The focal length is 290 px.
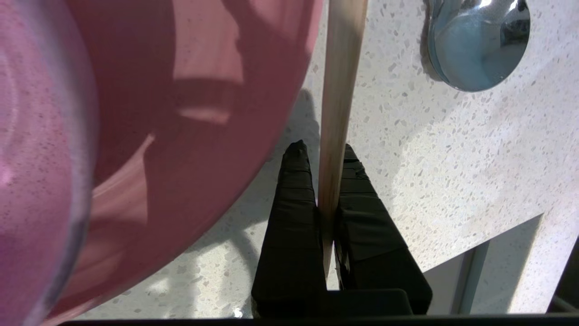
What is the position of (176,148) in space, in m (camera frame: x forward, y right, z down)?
(0.101, -0.039, -0.006)

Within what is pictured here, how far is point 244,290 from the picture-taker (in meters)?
0.146

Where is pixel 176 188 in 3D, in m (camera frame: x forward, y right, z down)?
(0.103, -0.039, 0.008)

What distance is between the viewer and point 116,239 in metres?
0.096

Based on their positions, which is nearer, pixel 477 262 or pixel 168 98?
pixel 168 98

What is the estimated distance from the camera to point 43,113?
83 mm

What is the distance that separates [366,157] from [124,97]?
0.365ft

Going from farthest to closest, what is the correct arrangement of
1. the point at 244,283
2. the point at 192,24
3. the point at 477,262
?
the point at 477,262 > the point at 244,283 > the point at 192,24

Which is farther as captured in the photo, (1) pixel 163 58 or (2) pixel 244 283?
(2) pixel 244 283

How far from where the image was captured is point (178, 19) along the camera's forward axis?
0.295ft

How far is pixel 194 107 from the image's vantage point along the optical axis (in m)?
0.099

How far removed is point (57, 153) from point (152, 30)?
0.046 m

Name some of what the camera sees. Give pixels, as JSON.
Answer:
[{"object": "close pink bowl", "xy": [40, 181]}]

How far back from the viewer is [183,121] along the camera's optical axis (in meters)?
0.100

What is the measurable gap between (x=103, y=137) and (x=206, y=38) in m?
0.047

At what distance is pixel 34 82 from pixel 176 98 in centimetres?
3.7

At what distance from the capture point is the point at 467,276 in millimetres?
403

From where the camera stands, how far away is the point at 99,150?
9.7cm
